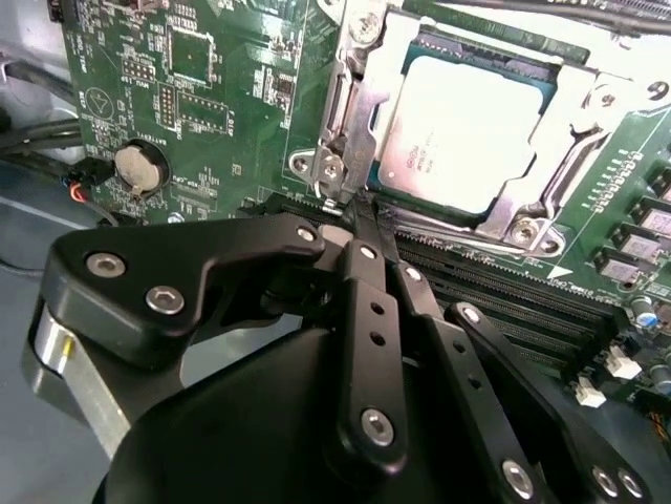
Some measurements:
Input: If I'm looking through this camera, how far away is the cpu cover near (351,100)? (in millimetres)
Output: 130 millimetres
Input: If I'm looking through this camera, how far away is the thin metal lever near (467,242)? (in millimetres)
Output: 154 millimetres
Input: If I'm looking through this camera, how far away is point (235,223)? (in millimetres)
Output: 100 millimetres
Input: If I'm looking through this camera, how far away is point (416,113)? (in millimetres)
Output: 125 millimetres
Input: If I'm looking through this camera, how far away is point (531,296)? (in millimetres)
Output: 159 millimetres
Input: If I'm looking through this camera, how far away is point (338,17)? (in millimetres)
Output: 122 millimetres
